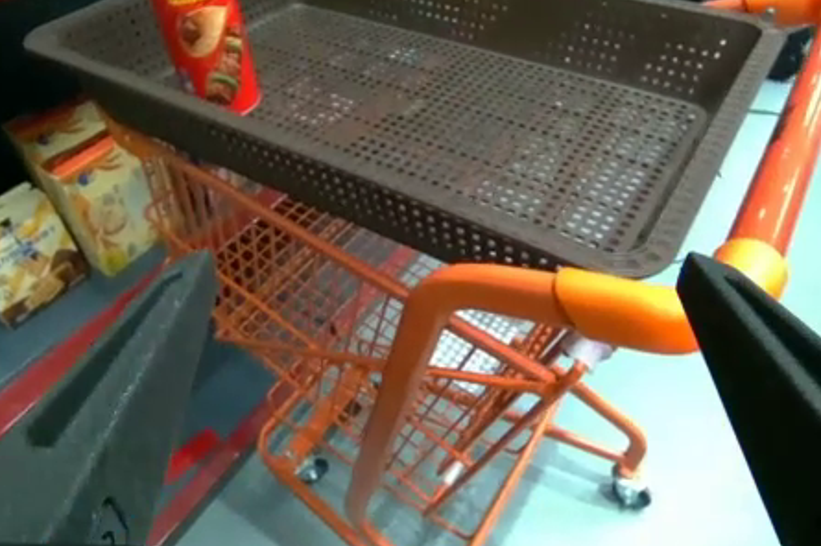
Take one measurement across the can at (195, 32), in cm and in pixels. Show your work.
Real size ≈ 6.2 cm
Opposite edges: (163, 40), (242, 22)
Size in the image = √((242 - 163)² + (40 - 22)²) = 81 px
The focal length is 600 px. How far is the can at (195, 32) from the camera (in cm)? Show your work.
Depth = focal length × real size / size in the image = 600 × 6.2 / 81 = 45.9 cm
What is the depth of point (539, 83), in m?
0.558
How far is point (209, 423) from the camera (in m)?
1.017
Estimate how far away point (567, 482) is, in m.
1.097
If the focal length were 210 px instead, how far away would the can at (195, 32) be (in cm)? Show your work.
Depth = focal length × real size / size in the image = 210 × 6.2 / 81 = 16.1 cm
